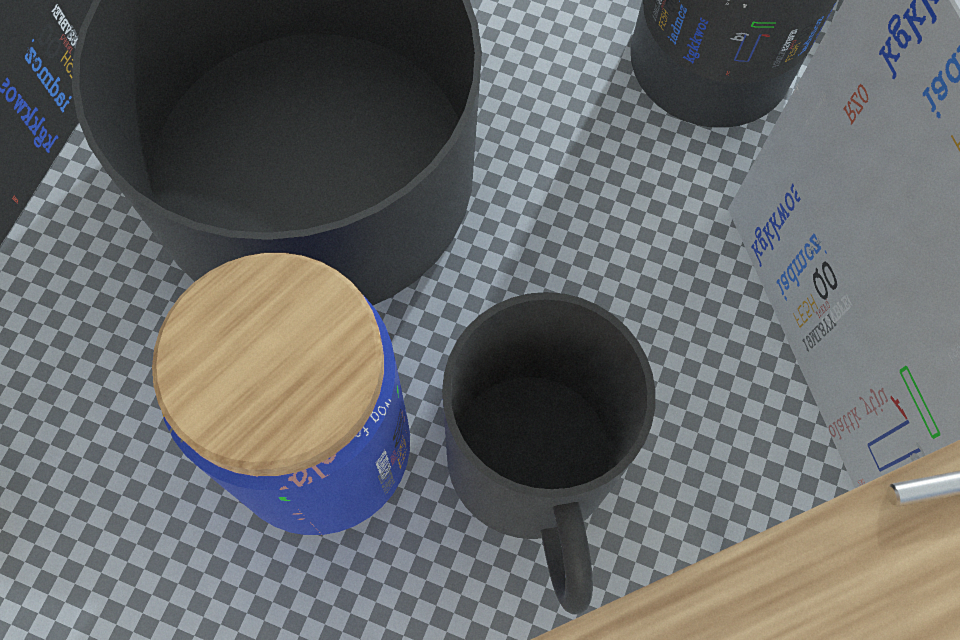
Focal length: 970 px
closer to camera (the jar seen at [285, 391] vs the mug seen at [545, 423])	the jar
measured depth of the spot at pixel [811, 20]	17.1 inches
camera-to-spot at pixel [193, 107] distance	19.7 inches
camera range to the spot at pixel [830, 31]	13.9 inches
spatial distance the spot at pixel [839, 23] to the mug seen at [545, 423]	8.2 inches
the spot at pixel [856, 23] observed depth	13.2 inches
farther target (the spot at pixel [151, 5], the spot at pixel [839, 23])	the spot at pixel [151, 5]
